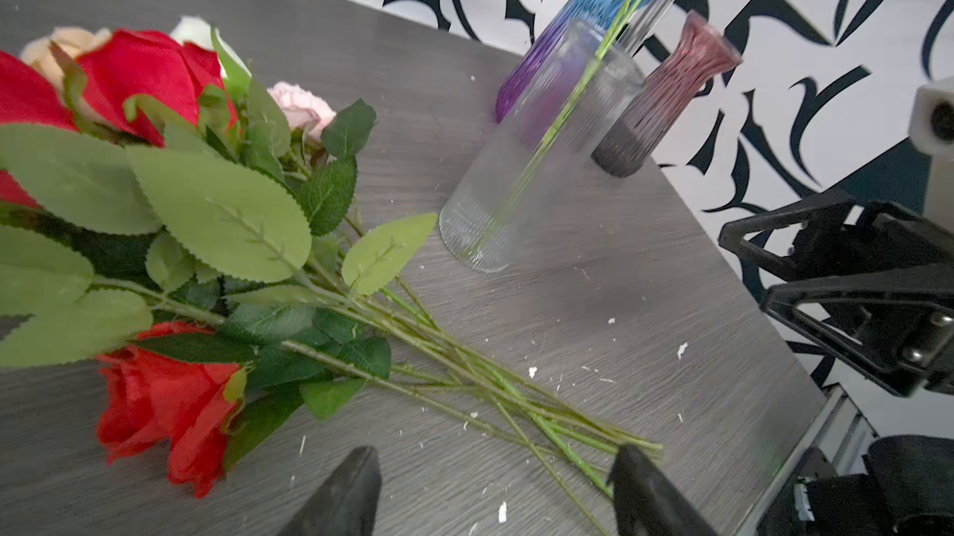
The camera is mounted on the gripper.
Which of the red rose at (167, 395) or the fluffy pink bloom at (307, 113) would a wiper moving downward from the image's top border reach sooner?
the fluffy pink bloom
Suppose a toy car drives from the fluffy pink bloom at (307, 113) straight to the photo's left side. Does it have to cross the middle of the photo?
no
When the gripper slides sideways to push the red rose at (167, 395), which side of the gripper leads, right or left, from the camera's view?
left
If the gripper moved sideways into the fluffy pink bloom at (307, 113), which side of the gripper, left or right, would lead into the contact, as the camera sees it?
left
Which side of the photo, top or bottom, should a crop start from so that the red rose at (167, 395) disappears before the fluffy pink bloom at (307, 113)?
bottom
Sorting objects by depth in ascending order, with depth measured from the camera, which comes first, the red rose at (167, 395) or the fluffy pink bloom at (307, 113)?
the red rose
